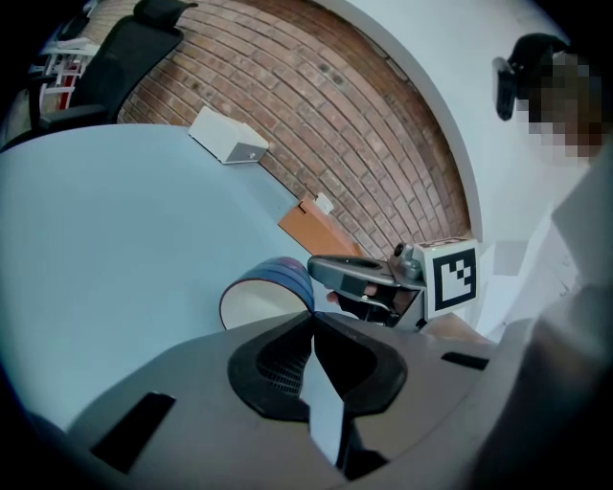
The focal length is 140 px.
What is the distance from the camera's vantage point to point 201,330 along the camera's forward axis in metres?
0.096

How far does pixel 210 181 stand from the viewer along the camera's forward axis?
22.4 cm

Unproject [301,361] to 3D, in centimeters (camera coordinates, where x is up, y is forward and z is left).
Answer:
(-8.8, 8.9, 0.6)

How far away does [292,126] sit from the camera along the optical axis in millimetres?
433

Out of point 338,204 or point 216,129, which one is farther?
point 338,204

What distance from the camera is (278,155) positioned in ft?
1.590

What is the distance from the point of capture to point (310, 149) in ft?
1.560

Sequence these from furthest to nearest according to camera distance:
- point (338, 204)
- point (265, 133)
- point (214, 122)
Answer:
point (338, 204) → point (265, 133) → point (214, 122)

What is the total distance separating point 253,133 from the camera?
40.1 cm

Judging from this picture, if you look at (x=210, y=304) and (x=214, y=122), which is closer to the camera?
(x=210, y=304)

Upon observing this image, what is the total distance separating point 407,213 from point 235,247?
2.336 feet

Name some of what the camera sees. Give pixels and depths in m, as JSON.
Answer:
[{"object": "white box", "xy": [227, 142], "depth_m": 0.265}]

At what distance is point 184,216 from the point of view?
0.147 meters

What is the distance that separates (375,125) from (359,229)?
1.419 ft

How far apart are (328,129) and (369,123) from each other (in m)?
0.157

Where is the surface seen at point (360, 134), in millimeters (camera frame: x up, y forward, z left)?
(400, 441, -190)

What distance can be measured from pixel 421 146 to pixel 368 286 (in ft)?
2.204

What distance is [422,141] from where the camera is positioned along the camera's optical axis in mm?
427
